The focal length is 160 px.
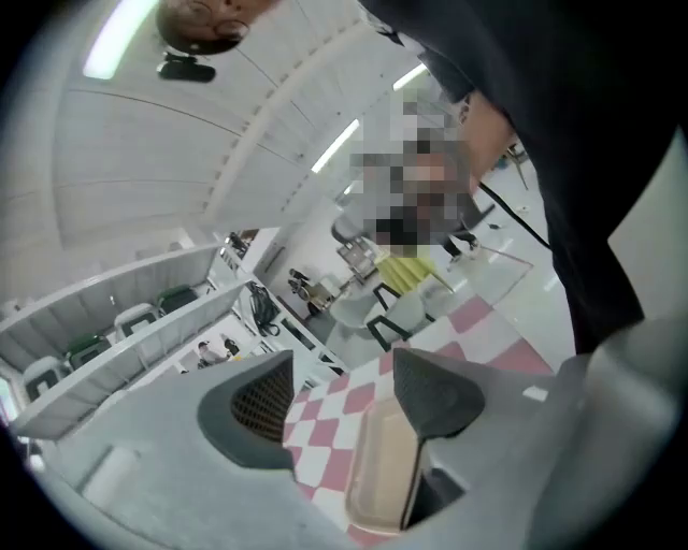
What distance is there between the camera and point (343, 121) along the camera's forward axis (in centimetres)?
265.5

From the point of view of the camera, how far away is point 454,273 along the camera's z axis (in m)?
1.765

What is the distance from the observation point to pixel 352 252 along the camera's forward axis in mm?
4967

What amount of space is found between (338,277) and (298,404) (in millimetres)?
4775

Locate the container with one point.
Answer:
(382,479)

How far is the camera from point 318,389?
1.479ft

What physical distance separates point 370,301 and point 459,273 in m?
1.163

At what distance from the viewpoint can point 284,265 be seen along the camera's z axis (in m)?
5.482

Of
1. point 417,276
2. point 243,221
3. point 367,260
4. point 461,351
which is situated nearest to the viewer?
point 461,351

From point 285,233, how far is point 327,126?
11.392 ft

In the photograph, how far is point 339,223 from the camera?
0.477ft

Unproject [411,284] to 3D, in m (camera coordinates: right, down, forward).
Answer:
(0.702, 0.120, 1.642)

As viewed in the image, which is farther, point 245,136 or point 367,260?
point 367,260

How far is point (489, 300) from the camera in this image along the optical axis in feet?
3.547

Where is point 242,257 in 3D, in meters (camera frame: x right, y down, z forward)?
(-3.538, -0.538, 5.078)

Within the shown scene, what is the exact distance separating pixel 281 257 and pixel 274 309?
458.7cm

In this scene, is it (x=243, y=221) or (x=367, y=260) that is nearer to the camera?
(x=243, y=221)

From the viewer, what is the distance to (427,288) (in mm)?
1929
